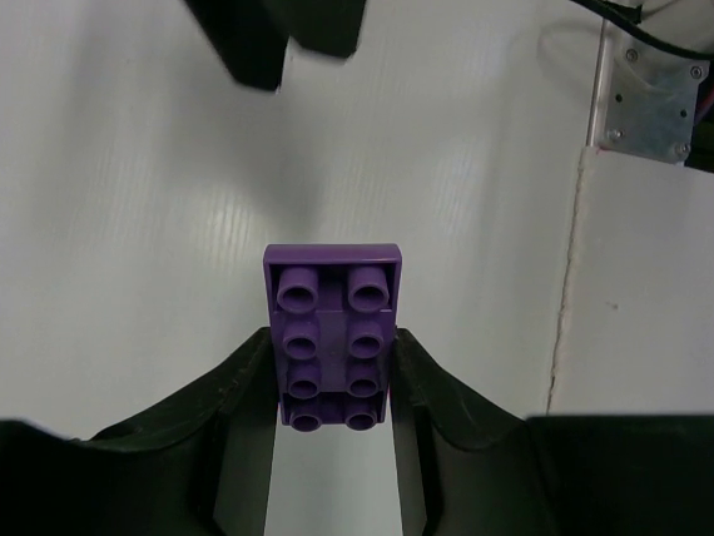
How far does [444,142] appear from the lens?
1.205 ft

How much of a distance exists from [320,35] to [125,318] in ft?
0.960

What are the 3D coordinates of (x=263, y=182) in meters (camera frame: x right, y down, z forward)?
(-0.065, -0.060, 0.343)

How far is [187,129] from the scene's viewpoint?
33.4 centimetres

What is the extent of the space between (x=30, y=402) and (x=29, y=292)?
0.072 metres

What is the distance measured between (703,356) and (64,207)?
0.499m

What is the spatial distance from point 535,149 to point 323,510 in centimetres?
31.4

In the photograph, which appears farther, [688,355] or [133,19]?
[688,355]

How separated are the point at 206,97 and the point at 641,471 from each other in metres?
0.353

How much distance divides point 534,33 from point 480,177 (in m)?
0.122

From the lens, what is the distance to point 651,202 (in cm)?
39.4

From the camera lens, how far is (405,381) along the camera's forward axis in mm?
100

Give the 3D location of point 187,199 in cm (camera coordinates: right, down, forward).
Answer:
(-11.5, -4.6, 33.4)

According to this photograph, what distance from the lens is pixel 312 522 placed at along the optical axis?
34.9cm

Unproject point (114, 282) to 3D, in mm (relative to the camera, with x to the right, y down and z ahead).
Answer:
(-161, 10, 325)

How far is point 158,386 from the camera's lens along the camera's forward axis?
330 mm

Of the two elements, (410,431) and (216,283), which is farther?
(216,283)

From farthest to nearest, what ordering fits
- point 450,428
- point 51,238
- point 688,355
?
1. point 688,355
2. point 51,238
3. point 450,428

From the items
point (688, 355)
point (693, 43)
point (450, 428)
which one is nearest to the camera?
point (450, 428)

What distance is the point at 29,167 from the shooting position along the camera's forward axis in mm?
316

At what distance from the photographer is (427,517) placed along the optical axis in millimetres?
69

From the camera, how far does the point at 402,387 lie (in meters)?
0.101

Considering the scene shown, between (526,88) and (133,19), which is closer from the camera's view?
(133,19)
